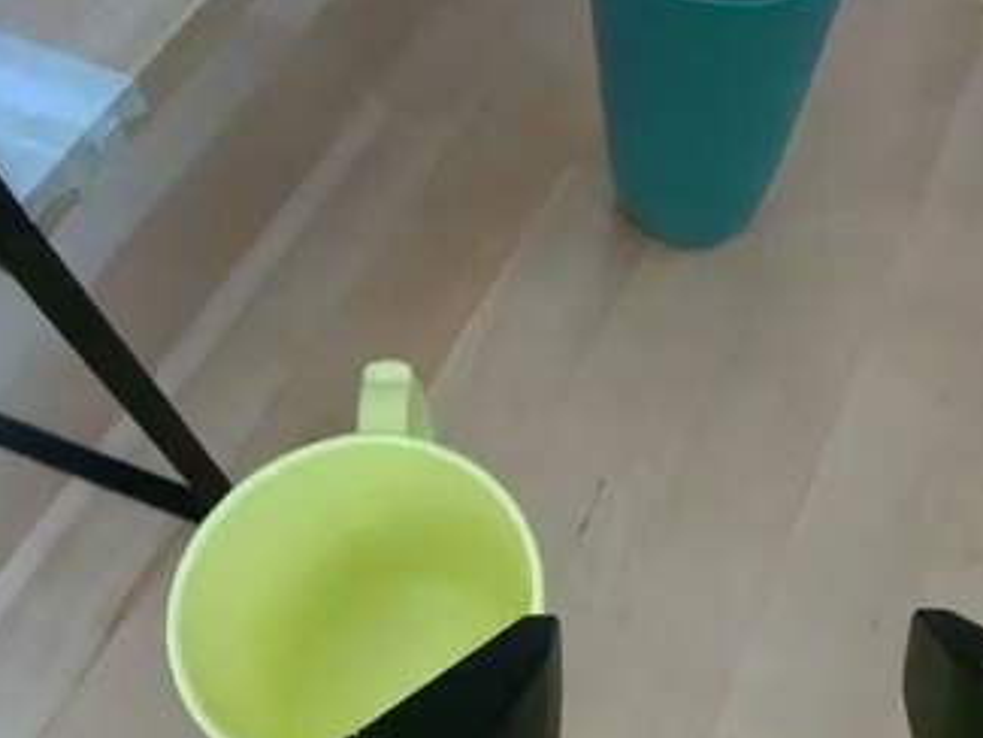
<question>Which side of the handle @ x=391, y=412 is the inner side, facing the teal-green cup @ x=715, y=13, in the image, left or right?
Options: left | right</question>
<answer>right</answer>
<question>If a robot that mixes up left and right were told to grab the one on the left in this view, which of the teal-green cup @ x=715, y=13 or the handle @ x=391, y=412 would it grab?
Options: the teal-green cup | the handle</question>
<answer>the teal-green cup</answer>
